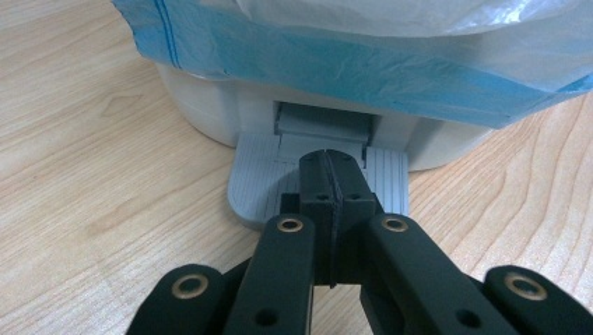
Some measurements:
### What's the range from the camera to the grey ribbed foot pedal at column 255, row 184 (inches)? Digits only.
4.0

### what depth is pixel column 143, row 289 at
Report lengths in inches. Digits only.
4.1

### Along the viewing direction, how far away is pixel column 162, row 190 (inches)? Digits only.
5.0

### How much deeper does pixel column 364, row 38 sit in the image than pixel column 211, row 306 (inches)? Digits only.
0.9

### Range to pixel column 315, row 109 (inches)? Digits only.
4.7

